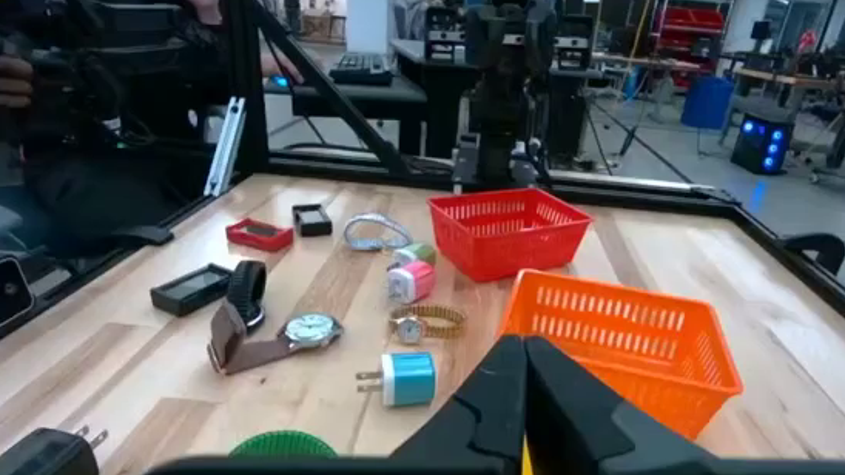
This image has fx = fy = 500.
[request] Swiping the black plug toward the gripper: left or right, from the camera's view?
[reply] Right
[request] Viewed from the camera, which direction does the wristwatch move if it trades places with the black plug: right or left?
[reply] Left
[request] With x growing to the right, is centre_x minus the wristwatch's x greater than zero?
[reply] Yes
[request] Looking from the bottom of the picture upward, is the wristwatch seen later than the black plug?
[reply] Yes
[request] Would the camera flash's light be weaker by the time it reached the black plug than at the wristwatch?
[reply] No
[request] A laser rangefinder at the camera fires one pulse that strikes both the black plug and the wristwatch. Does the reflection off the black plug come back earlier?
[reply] Yes
